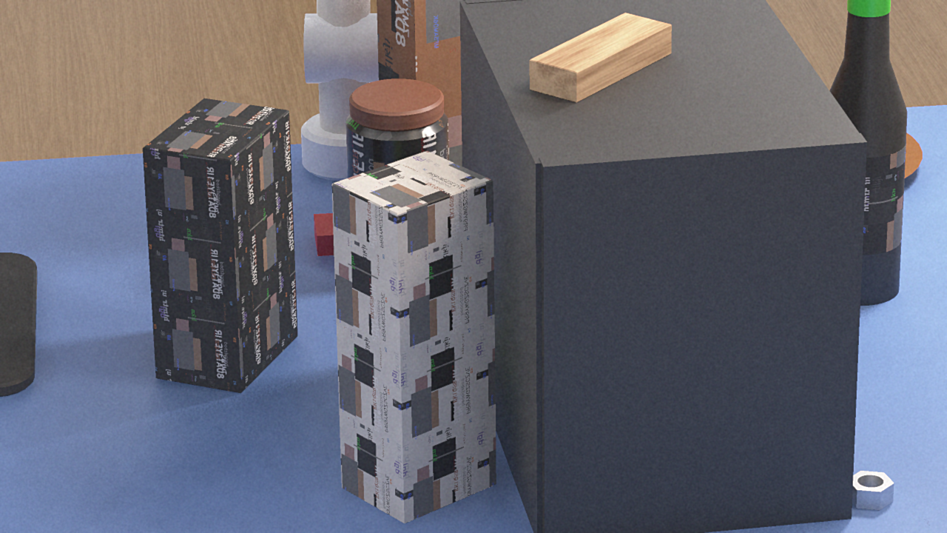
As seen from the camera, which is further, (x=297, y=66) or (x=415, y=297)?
(x=297, y=66)

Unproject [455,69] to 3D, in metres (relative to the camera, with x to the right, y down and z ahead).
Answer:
(-0.013, -0.144, 2.441)

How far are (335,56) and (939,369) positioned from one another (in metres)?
0.554

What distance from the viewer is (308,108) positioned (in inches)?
185.71

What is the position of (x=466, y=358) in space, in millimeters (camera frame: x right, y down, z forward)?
(-4, 58, 2088)

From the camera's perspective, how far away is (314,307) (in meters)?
2.386

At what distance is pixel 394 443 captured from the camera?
208.0 centimetres

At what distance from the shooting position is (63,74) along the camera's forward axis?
4.847m

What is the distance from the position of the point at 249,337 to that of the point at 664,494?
347 mm

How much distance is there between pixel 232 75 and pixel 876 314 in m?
2.571

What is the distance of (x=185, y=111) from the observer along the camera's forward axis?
4713 mm

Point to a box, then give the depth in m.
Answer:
(220,243), 2.221 m

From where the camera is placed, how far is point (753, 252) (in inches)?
79.03

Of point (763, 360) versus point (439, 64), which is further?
point (439, 64)

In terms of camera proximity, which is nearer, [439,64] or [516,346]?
[516,346]

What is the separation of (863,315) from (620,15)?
1.163 ft

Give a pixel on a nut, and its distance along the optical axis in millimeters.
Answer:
(871,490), 2103 millimeters

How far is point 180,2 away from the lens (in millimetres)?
5113

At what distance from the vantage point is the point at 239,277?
2.233 m
